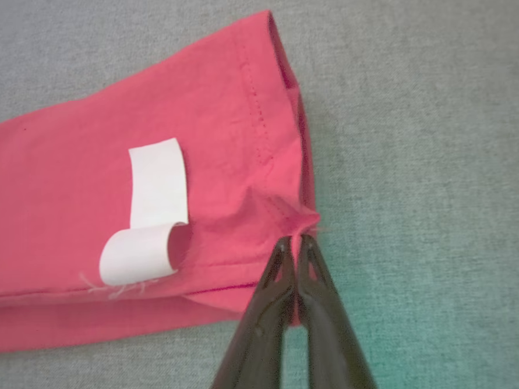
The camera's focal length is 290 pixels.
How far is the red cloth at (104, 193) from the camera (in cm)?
14.7
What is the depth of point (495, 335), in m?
0.118
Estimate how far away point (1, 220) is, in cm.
14.1
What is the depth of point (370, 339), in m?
0.122
